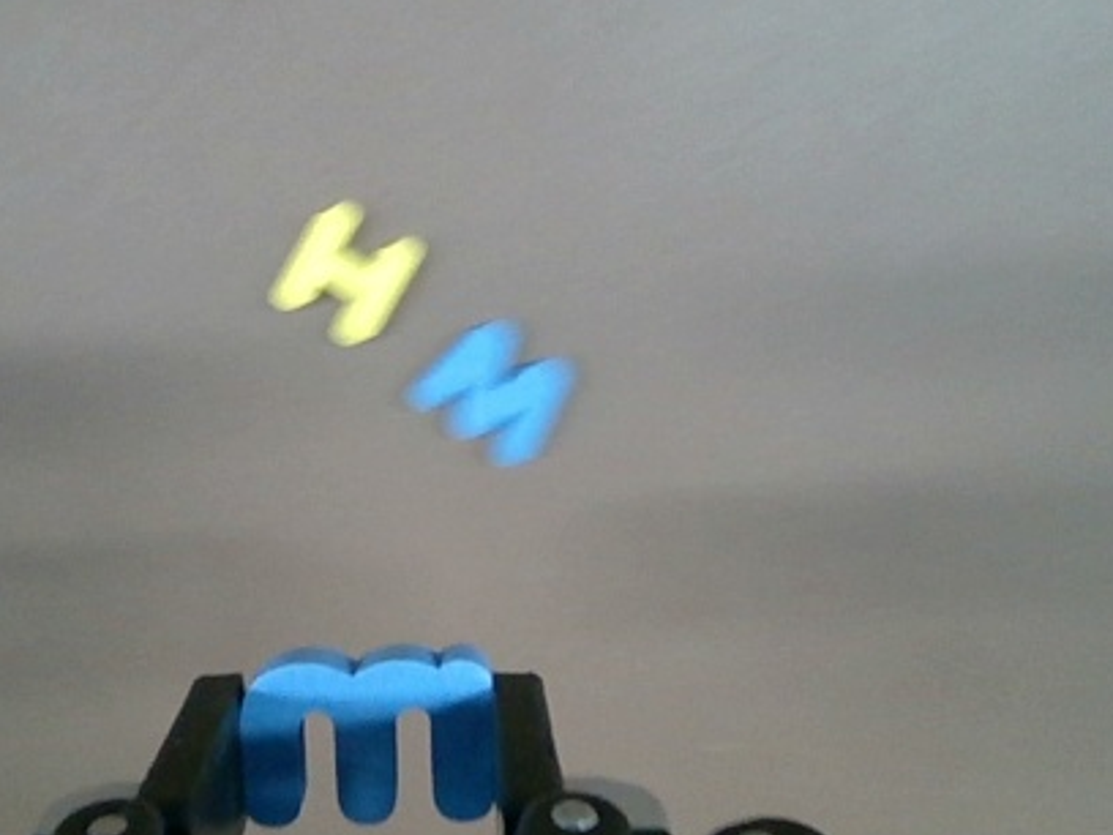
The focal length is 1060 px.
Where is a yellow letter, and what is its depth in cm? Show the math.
Location: (317, 268)
Opposite edges: (298, 246), (397, 302)
Size in pixels = √((397 - 298)² + (302 - 246)²) = 114 px
True size ≈ 3.2 cm
Distance = focal length × true size / size in pixels = 1060 × 3.2 / 114 = 29.8 cm
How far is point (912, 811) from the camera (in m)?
0.331
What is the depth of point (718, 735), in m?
0.328
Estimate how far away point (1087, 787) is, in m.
0.329
